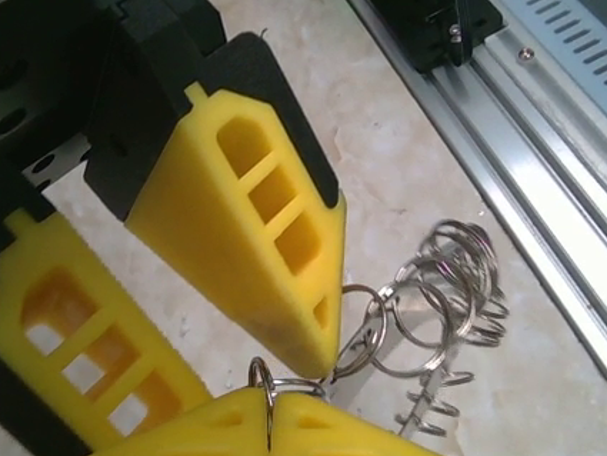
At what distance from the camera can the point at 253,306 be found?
0.405ft

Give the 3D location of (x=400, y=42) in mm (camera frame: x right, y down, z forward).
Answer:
(72, -139, 423)

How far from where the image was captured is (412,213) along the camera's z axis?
372 mm

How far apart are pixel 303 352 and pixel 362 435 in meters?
0.046

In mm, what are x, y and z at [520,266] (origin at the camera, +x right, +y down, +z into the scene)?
(127, 22, 339)

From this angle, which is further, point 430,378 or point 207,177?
point 430,378

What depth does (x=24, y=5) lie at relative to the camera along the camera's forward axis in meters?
0.085

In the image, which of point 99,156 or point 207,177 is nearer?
point 207,177

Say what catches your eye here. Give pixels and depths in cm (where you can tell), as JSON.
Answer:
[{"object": "aluminium rail", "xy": [590, 197], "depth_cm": 34.4}, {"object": "keyring", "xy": [436, 305]}]

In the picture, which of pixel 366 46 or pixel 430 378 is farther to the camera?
pixel 366 46

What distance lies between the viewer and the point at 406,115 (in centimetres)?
40.5

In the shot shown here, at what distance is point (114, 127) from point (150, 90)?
2.1cm

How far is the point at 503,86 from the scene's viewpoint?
39.2 centimetres

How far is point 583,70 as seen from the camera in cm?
38.0

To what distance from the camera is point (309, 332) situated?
11.6 cm

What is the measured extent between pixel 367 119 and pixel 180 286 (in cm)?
18.1

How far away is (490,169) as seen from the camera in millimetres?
370

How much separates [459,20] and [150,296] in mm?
298
